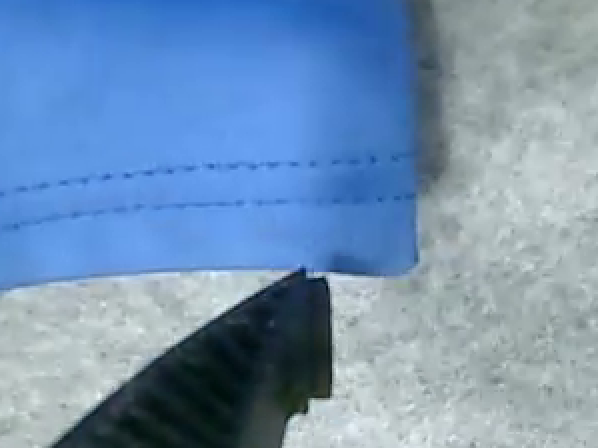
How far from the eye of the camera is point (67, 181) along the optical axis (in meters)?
0.134

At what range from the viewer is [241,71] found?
121mm

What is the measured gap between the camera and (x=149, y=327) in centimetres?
15.2

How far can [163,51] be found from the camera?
4.75 inches

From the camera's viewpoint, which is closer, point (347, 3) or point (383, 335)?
point (347, 3)

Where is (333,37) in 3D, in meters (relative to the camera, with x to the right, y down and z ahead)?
(0.004, -0.024, 0.116)

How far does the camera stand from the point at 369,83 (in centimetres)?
11.9

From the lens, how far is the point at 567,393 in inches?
6.00

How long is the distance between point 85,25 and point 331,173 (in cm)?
3.8

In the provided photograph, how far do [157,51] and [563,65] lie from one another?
0.176 feet

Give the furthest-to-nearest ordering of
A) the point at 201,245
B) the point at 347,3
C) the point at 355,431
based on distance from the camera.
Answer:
1. the point at 355,431
2. the point at 201,245
3. the point at 347,3

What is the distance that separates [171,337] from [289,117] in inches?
1.91

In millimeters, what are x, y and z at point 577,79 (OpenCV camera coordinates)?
(37, -19, 118)

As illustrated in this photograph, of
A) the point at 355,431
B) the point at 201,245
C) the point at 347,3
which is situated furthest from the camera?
the point at 355,431

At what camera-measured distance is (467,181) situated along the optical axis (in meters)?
0.129

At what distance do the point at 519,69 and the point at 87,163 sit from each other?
62 millimetres

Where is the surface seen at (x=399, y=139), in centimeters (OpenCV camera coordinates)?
(1.4, -1.2, 12.4)

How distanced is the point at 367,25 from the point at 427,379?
66mm

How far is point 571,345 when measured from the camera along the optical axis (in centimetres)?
14.6

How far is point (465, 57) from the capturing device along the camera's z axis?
0.385 feet

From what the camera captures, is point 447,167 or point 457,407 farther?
point 457,407
